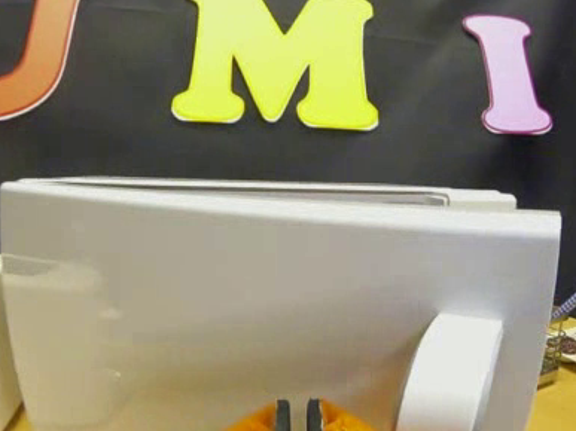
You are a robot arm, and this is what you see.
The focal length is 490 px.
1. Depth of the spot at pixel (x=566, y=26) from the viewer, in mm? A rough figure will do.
Maybe 847 mm.
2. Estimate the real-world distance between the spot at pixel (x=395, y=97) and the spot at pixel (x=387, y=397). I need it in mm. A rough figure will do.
It's about 716 mm.
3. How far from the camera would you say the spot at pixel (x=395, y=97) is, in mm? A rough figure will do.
Estimated at 781 mm.
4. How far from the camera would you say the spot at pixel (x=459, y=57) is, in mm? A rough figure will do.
It's 801 mm away.
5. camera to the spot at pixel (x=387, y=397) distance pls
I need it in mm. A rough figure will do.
I'd estimate 150 mm.
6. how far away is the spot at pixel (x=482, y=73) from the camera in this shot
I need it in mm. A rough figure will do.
The spot at pixel (x=482, y=73) sits about 808 mm away.
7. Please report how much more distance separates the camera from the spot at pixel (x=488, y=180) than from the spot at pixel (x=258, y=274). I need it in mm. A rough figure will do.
649 mm behind.
